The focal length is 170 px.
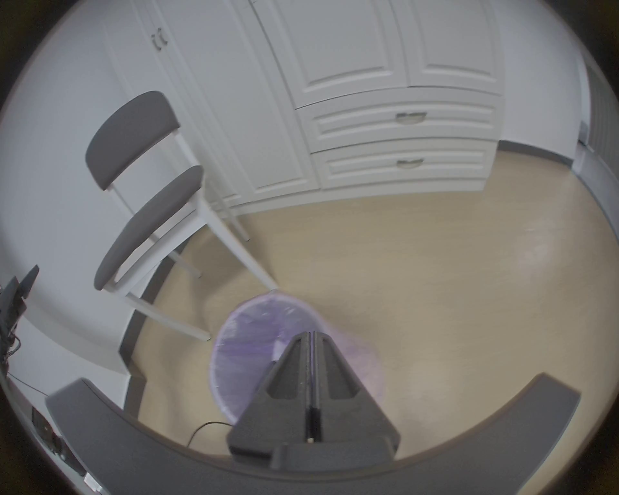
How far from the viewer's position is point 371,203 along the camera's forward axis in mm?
727

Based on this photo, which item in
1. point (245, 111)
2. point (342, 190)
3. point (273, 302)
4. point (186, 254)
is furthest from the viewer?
point (186, 254)

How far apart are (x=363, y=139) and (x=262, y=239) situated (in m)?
0.625

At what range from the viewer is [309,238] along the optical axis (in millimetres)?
707

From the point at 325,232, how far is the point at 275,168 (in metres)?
0.375

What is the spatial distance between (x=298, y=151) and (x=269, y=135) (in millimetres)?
140

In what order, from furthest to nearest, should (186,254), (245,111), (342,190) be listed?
(186,254)
(342,190)
(245,111)

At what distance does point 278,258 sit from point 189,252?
726mm

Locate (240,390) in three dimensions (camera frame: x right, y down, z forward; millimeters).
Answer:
(-125, 257, 232)

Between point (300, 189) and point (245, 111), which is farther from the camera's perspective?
point (300, 189)

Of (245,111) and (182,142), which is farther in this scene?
(245,111)

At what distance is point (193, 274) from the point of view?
748 mm

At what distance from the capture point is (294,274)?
0.614 m

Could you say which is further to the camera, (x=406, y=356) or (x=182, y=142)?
(x=182, y=142)

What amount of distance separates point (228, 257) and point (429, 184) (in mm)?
1028

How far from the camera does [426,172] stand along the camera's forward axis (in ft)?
1.901

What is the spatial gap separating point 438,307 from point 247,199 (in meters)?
0.992

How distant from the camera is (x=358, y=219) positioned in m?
0.690

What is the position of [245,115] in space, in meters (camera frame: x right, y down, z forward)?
(-0.256, -0.523, 0.531)

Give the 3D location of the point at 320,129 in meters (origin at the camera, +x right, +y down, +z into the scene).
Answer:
(0.039, -0.440, 0.545)

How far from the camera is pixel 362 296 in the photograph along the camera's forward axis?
481 millimetres

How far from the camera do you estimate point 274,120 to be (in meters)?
0.538

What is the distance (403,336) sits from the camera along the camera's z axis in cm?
37.3
